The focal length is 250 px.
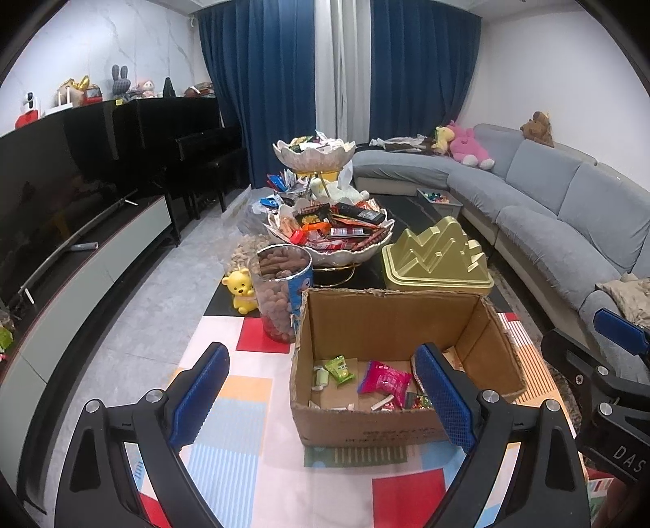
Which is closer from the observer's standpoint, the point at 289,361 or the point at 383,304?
the point at 383,304

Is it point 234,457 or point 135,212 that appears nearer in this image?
point 234,457

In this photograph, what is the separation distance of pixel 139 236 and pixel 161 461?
150.3 centimetres

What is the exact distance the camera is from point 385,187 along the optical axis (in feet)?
5.909

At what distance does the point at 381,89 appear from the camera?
1966mm

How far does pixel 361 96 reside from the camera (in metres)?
2.041

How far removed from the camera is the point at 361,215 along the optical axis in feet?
1.805

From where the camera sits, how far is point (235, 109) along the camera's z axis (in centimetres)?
206.0

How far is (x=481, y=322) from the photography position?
0.904 feet

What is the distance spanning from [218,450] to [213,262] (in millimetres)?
1282

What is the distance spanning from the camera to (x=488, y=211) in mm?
1165

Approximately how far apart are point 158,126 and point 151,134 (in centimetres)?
10.4

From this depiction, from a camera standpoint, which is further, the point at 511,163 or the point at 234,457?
the point at 511,163

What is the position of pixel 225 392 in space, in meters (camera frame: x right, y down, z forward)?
(-0.150, 0.181, 0.337)

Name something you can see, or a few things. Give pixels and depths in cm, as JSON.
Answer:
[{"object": "pink packet", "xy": [384, 378], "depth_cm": 31.8}, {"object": "checked cloth", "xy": [243, 410], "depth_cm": 31.3}, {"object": "green packet", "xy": [340, 368], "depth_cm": 34.6}]

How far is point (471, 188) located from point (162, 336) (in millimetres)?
1917

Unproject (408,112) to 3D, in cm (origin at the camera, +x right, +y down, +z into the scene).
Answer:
(91.3, -172.1, 210.7)

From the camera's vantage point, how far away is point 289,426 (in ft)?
0.976
